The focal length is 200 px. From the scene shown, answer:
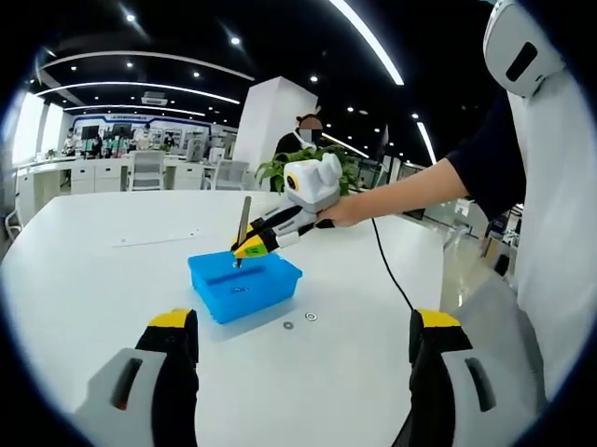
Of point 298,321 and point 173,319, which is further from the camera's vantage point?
point 298,321

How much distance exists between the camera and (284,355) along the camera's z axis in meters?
0.21

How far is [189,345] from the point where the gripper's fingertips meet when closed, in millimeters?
74

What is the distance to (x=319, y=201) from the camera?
27.8 cm

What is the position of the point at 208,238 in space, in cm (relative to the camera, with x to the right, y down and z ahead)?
(-24.9, 3.9, 47.9)

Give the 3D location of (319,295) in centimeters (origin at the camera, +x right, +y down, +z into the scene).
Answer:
(3.3, 13.9, 36.4)

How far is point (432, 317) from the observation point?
0.270ft

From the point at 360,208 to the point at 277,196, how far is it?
1.03 meters

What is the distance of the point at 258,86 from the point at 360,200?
13.438 ft

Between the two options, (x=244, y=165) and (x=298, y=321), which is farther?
(x=244, y=165)

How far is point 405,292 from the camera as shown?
0.42m

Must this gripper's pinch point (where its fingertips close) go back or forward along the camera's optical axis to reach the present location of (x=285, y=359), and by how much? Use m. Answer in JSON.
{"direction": "forward", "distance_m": 0.091}

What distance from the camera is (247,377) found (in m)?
0.17

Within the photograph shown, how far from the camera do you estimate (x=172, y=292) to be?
0.847 feet

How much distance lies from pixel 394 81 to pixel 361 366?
3.09 metres

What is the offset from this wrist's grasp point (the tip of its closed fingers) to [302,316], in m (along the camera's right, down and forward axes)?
(-0.003, 0.092, 0.182)

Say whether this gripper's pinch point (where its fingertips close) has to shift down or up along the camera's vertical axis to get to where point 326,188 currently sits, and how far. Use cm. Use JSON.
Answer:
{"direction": "up", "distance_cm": 10.9}

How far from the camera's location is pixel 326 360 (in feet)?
0.70

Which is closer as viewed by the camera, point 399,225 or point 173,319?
point 173,319

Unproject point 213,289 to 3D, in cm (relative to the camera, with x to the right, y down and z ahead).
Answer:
(-15.3, 11.2, 30.1)

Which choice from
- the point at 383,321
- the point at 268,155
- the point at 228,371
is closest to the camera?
the point at 228,371

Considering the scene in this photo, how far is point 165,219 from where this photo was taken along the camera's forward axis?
20.36 inches

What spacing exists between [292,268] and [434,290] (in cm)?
42.0

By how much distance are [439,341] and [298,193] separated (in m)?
0.25

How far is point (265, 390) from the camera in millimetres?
156

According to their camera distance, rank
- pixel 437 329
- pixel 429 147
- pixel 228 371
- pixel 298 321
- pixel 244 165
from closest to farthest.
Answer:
pixel 437 329 < pixel 228 371 < pixel 298 321 < pixel 244 165 < pixel 429 147

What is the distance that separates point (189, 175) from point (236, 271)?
2492 millimetres
